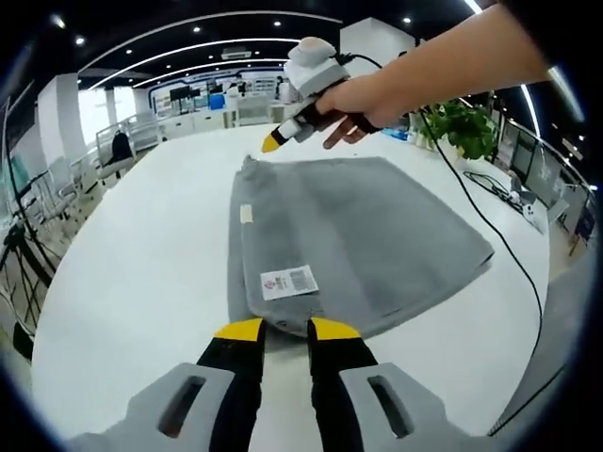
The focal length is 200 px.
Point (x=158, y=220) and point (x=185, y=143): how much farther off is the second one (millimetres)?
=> Around 411mm, I think.
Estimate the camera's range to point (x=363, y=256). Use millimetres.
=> Estimated at 210mm.
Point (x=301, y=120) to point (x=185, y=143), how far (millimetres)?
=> About 650mm apart.
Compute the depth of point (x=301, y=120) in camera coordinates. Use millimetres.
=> 245mm, roughly.
